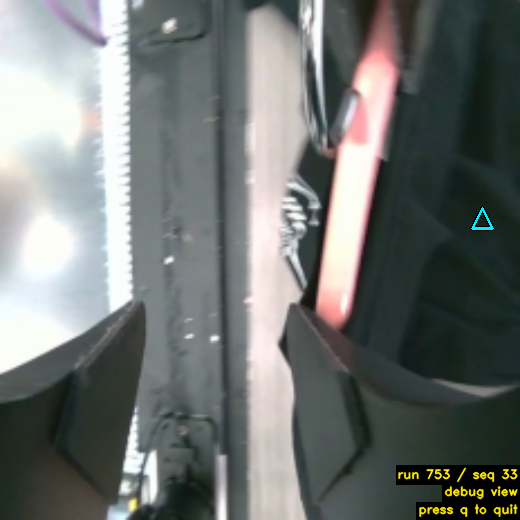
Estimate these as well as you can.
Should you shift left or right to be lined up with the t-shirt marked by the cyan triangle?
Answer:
Right
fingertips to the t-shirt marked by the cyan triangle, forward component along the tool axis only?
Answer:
18.6 cm
